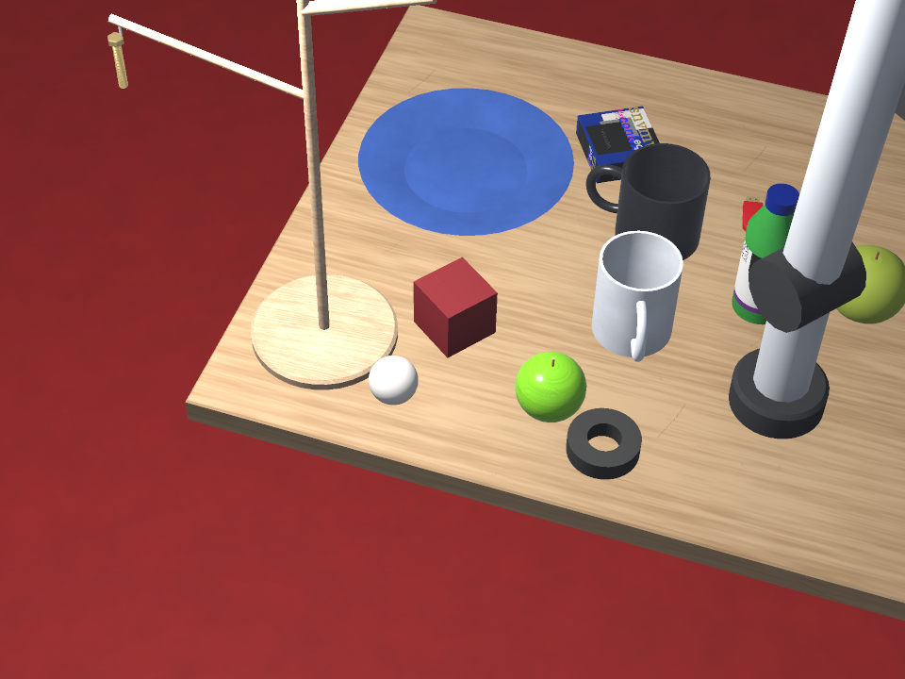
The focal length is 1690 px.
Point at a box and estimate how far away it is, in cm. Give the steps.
Pixel: (614, 137)
Edges: (580, 144), (654, 133)
Size in the image = √((654 − 580)² + (144 − 133)²) = 75 px
True size ≈ 7.9 cm
Depth = focal length × true size ÷ size in the image = 1690 × 7.9 ÷ 75 = 178.0 cm
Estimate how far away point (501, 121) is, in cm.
183.6
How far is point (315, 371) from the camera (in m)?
1.594
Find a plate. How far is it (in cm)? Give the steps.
Pixel: (466, 161)
Edges: (358, 161), (573, 161)
Size in the image = 573 − 358 = 215 px
True size ≈ 22.7 cm
Depth = focal length × true size ÷ size in the image = 1690 × 22.7 ÷ 215 = 178.4 cm
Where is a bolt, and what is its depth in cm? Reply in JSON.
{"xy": [116, 44], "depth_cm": 141.1}
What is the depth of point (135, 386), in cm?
257.4
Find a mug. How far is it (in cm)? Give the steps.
Pixel: (659, 182)
Edges: (591, 169), (704, 211)
Size in the image = √((704 − 591)² + (211 − 169)²) = 121 px
True size ≈ 12.1 cm
Depth = focal length × true size ÷ size in the image = 1690 × 12.1 ÷ 121 = 169.0 cm
